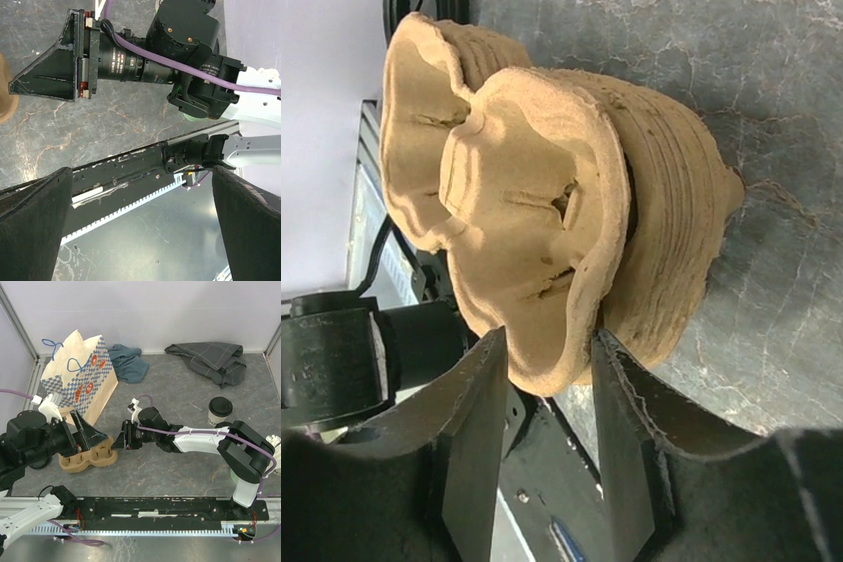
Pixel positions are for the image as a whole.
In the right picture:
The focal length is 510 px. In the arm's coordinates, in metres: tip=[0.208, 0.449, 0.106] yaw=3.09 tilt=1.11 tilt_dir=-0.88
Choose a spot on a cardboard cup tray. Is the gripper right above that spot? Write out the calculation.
Cardboard cup tray: pixel (528, 234)
Spot straight below the gripper: (573, 334)
Gap right in the picture ≈ -0.071 m
Gap up in the picture ≈ 0.025 m
Picture right, in the arm's axes = (cos(yaw), sin(yaw)) = (cos(3.09), sin(3.09)) = (-0.999, 0.052)
Picture up, in the arm's axes = (-sin(yaw), cos(yaw)) = (-0.052, -0.999)
Move = gap right * picture right + gap up * picture up = -0.071 * (-0.999, 0.052) + 0.025 * (-0.052, -0.999) = (0.070, -0.029) m
Goal = tip + move = (0.208, 0.449) + (0.070, -0.029) = (0.278, 0.420) m
Length of the move = sqrt(0.070^2 + (-0.029)^2) = 0.076 m
Lined up (within 0.02 m)? 0.076 >= 0.02, so no
